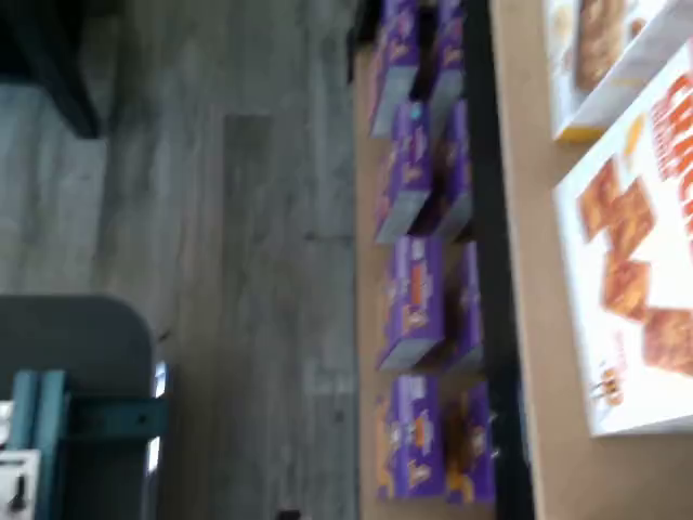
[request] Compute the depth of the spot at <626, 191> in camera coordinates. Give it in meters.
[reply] around 0.304m
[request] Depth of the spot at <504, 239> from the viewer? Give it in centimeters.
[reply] around 40.1cm
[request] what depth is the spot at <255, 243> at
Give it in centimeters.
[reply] around 112.7cm
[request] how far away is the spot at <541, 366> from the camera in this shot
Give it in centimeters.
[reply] around 34.9cm
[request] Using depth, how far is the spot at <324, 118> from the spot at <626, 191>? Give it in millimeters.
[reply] around 980mm
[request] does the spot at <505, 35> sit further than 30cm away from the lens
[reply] yes
